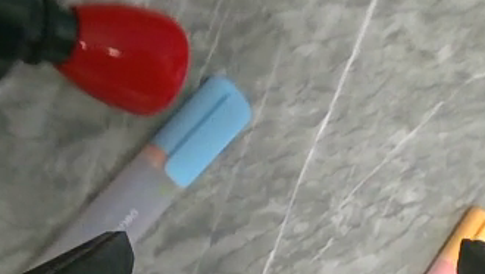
With x increasing rightward in the image, would sorting the list [the blue-capped marker at pixel <215, 117>, the yellow marker at pixel <475, 227>] by descending x leave it unchanged? no
Pulled directly away from the camera, would the yellow marker at pixel <475, 227> lead the way ahead of the blue-capped marker at pixel <215, 117>? yes
In the camera view, does sliding the blue-capped marker at pixel <215, 117> away from the yellow marker at pixel <475, 227> mean moving it left or right? left
Moving straight at a fixed speed, which of the yellow marker at pixel <475, 227> or the blue-capped marker at pixel <215, 117> would take the camera more seconds to touch? the yellow marker
If the gripper ignored the item closer to the image's bottom edge, which of the blue-capped marker at pixel <215, 117> or the yellow marker at pixel <475, 227> would it pick? the blue-capped marker
